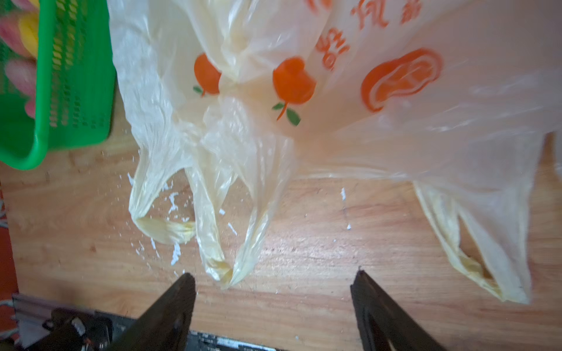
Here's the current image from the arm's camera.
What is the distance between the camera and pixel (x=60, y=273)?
16.3 inches

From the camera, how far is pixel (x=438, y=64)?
6.8 inches

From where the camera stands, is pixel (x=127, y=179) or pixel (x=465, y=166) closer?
Pixel (x=465, y=166)

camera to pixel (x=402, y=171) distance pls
7.3 inches

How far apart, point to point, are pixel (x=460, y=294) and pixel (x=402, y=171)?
4.6 inches

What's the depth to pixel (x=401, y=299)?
7.8 inches

